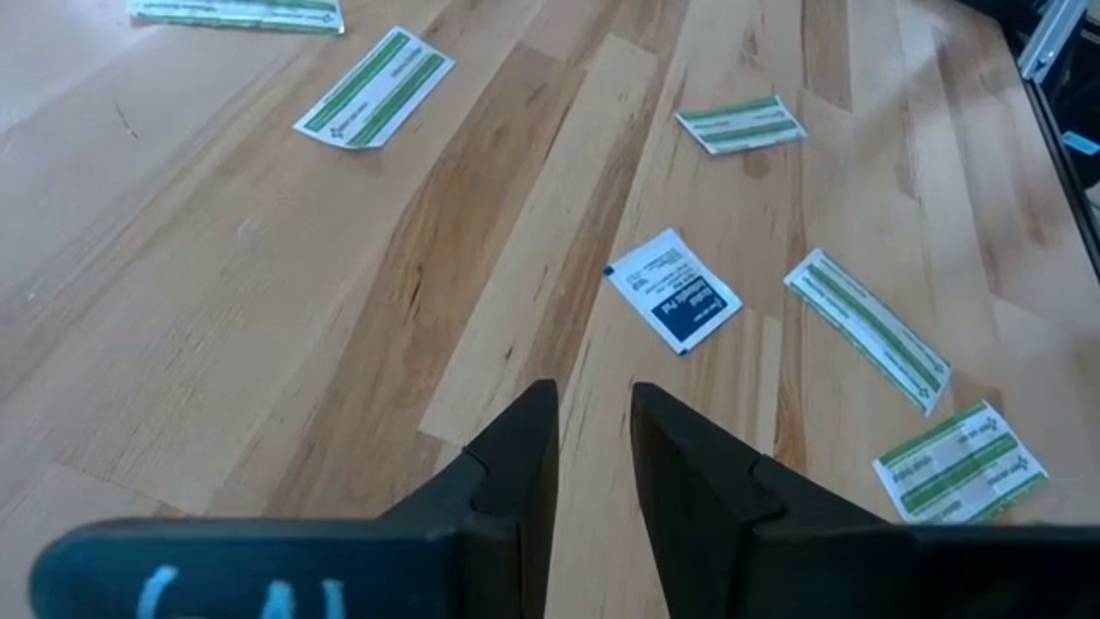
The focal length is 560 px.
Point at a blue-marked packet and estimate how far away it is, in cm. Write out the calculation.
Position in the image: (662, 277)
Endpoints: (636, 248), (712, 331)
Size in the image = √((712 - 636)² + (331 - 248)²) = 113 px
True size ≈ 5.1 cm
Distance from the camera = focal length × true size / size in the image = 560 × 5.1 / 113 = 25.3 cm
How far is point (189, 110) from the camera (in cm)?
22.5
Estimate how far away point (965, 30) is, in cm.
53.2
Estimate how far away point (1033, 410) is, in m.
0.280
